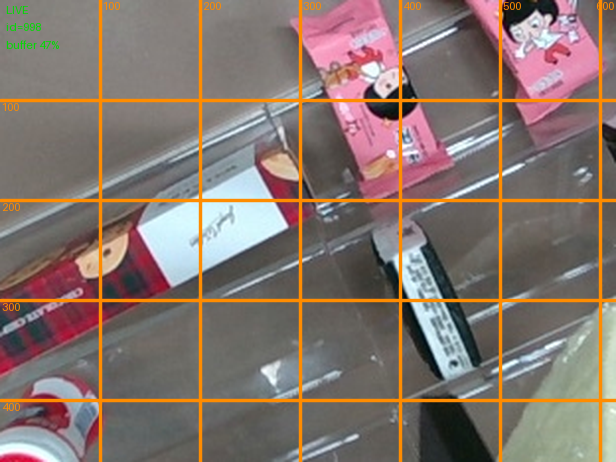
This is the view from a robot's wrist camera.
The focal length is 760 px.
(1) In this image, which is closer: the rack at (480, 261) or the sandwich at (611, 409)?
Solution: the sandwich
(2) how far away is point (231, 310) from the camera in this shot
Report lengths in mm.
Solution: roughly 545 mm
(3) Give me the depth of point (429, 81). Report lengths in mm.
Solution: roughly 516 mm
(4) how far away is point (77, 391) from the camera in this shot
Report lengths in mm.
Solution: roughly 446 mm
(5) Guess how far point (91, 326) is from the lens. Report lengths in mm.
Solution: roughly 430 mm
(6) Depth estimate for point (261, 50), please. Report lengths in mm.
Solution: roughly 505 mm
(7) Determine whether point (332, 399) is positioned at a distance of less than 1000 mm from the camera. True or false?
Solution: true
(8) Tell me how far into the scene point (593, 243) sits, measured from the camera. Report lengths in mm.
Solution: roughly 543 mm
